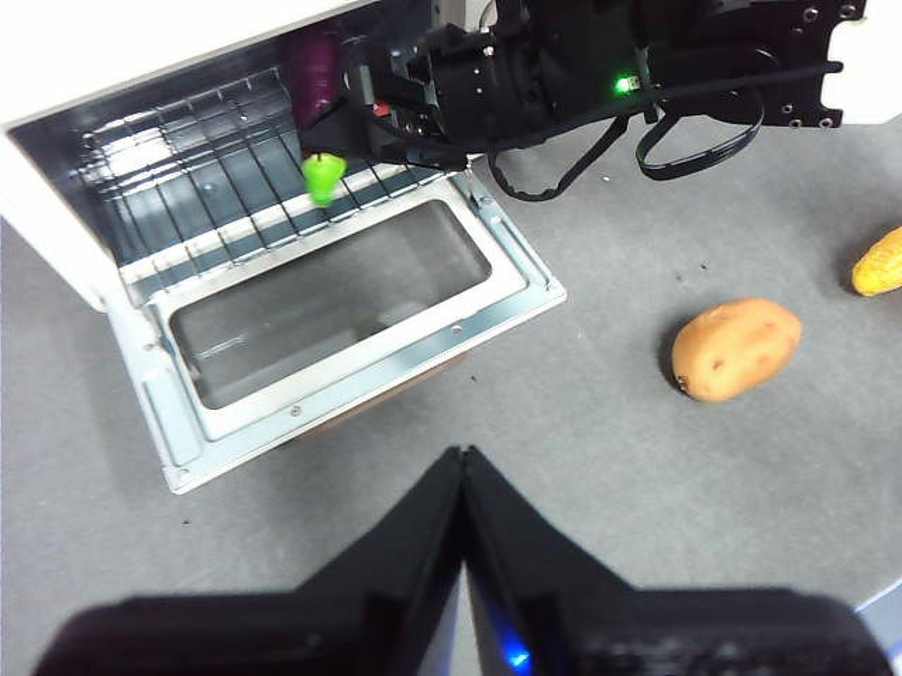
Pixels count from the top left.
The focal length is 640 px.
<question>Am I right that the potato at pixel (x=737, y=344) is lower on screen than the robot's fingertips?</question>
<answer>no</answer>
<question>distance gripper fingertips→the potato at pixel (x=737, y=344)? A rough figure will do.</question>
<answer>approx. 14 inches</answer>
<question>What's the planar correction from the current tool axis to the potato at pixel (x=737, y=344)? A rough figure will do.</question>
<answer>7 inches to the right, then 3 inches down</answer>
